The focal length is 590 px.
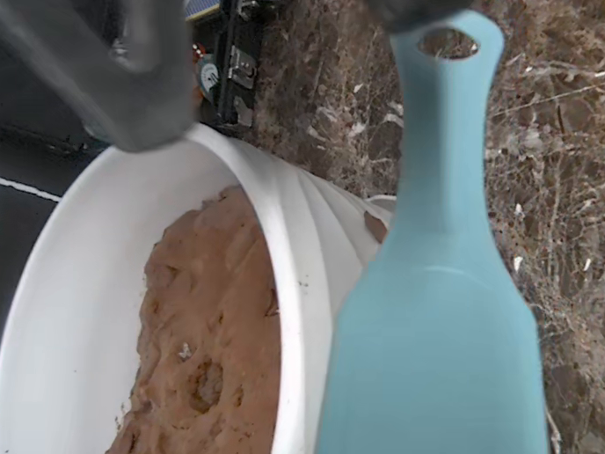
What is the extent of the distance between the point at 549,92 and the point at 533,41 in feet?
0.118

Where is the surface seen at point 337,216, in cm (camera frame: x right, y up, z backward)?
(1.6, 0.4, -23.9)

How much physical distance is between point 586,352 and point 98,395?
0.258 m

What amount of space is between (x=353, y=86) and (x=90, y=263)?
21.6cm

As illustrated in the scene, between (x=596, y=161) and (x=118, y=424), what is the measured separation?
0.292m

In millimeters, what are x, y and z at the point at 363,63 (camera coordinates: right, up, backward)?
(49, 113, -443)

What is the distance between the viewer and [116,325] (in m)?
0.350

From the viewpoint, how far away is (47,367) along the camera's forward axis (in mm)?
329

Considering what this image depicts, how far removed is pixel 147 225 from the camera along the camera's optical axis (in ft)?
1.115

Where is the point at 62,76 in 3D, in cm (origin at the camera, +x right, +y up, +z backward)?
(-4.0, 2.4, -11.5)

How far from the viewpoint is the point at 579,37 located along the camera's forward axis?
0.325 m

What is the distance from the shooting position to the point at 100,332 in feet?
1.135

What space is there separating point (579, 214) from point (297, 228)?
0.178 m

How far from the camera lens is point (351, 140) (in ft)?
1.425

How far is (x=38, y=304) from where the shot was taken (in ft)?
1.075

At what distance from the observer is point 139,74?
122mm

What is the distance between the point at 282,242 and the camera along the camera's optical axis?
0.205 metres
